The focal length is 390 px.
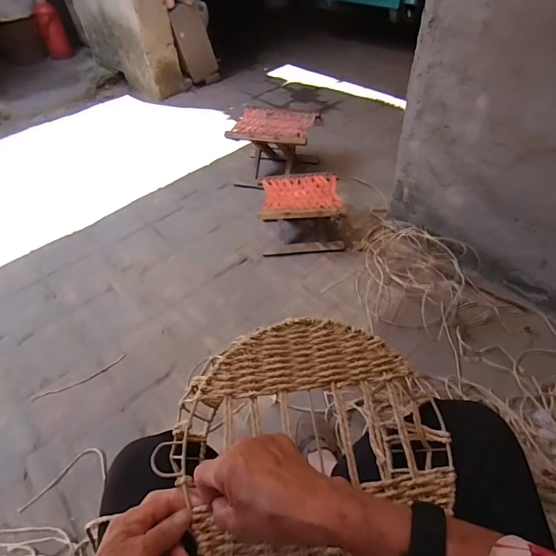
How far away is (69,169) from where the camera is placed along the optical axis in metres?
2.046

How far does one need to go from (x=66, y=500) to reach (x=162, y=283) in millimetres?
666

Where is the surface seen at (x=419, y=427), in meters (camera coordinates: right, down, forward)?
(0.181, 0.192, 0.503)

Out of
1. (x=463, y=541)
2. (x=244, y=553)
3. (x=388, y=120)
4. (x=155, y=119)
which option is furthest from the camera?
(x=155, y=119)

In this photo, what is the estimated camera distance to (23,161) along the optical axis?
6.887ft

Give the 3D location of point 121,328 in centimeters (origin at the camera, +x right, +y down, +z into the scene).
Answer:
(-47.3, 15.2, 118.7)

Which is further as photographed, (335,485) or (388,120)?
(388,120)

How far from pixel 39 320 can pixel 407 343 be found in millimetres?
1142

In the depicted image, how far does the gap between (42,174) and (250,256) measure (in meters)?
1.364

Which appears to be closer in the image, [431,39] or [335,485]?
[335,485]

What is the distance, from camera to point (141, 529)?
0.334 metres

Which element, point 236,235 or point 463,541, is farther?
point 236,235

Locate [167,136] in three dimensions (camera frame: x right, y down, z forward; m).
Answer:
(-0.610, -0.779, 2.167)

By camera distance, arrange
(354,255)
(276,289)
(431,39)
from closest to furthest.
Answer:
(431,39) → (276,289) → (354,255)

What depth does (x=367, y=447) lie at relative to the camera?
2.570 feet

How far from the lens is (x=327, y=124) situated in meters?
2.183

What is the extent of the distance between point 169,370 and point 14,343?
1.650 feet

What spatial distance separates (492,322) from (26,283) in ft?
4.914

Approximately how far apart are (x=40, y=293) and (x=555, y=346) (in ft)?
5.358

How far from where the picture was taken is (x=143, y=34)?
85.53 inches

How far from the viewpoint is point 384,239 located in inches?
55.03

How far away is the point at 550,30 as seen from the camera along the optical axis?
32.02 inches

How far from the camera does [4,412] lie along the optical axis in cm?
101.0
